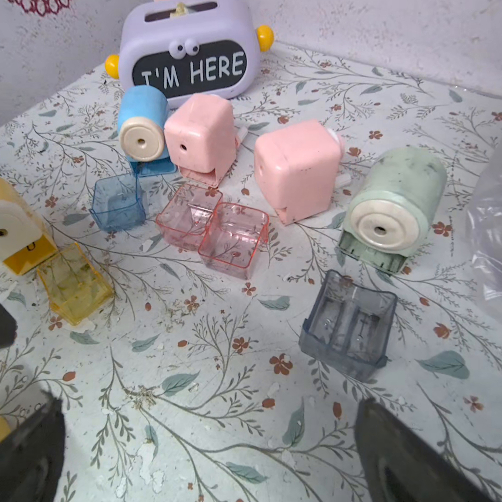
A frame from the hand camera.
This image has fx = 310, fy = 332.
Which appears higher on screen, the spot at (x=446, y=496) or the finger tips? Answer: The finger tips are higher in the shot.
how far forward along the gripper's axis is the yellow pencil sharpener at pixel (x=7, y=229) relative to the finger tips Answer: Estimated 19.4 cm.
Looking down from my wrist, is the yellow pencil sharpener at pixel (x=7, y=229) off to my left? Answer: Yes
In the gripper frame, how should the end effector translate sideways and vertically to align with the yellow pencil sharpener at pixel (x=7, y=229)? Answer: It's 19.0 cm to the left and 2.3 cm down in the gripper's frame.
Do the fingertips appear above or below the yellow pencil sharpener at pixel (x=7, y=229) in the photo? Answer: In the photo, the fingertips are below the yellow pencil sharpener at pixel (x=7, y=229).
